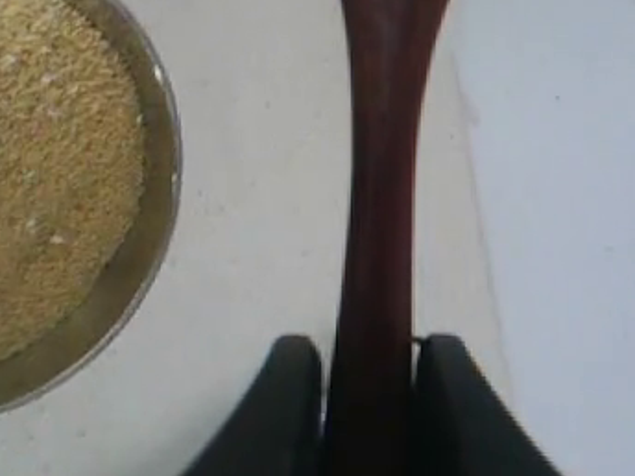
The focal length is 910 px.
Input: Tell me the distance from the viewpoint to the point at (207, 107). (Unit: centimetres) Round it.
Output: 40 cm
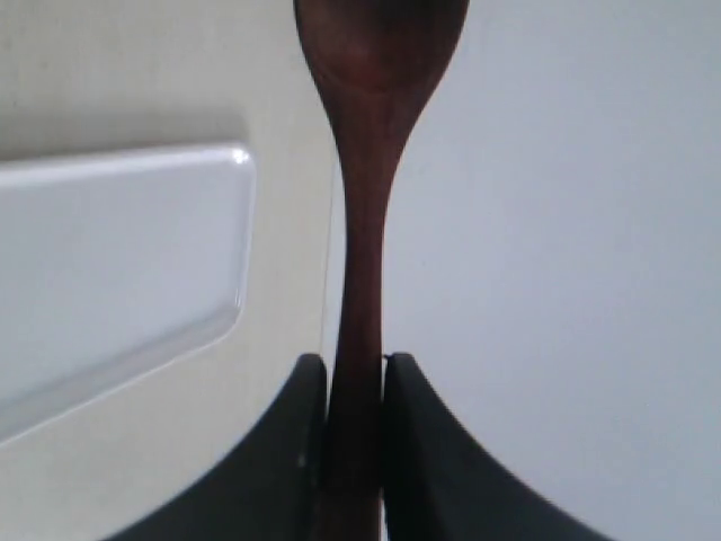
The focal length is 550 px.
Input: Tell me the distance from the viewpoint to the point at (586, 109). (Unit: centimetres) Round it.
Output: 45 cm
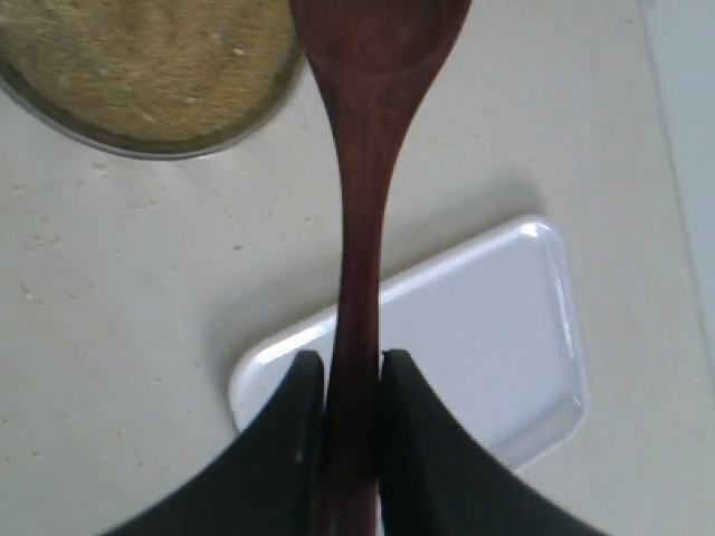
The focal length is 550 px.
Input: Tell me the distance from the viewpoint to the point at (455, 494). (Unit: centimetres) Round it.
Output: 7 cm
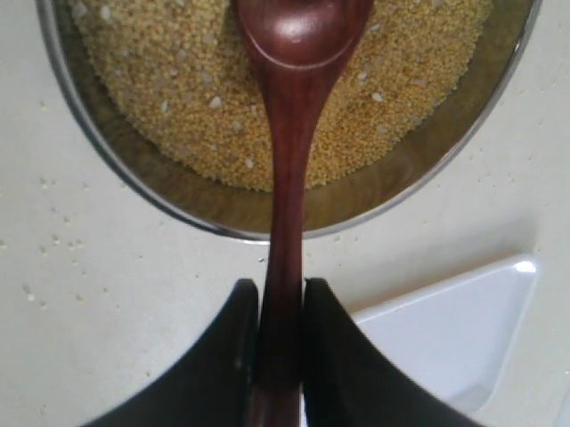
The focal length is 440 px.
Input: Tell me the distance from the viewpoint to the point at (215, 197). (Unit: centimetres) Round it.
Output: 14 cm
